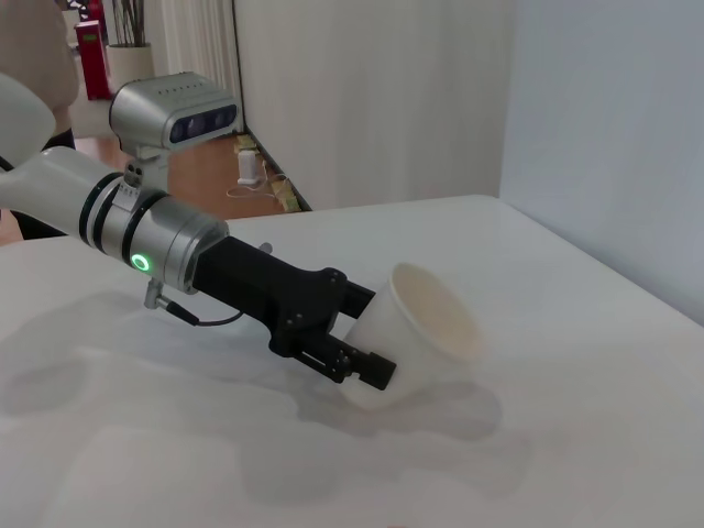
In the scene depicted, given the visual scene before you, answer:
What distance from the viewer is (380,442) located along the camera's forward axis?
0.40 metres

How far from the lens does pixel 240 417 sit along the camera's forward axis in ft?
1.38

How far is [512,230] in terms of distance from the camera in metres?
0.72

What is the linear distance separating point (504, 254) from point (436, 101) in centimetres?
60.8

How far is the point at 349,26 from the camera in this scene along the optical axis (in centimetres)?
157.7

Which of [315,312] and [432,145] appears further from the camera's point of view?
[432,145]

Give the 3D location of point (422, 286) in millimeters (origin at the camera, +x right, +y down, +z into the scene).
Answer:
(41, 14, 433)

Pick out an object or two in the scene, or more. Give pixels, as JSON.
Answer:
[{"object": "cup", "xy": [424, 331]}]

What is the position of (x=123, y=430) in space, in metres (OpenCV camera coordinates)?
(-0.143, 0.100, 0.407)

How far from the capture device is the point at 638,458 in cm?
39.9

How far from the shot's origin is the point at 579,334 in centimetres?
52.6

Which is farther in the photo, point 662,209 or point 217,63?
point 217,63

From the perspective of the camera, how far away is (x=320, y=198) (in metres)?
2.04

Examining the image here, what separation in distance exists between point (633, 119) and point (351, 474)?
1.376 feet

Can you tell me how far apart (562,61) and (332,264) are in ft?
1.03

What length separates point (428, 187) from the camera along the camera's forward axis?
1.29m

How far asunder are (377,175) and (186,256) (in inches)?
45.82
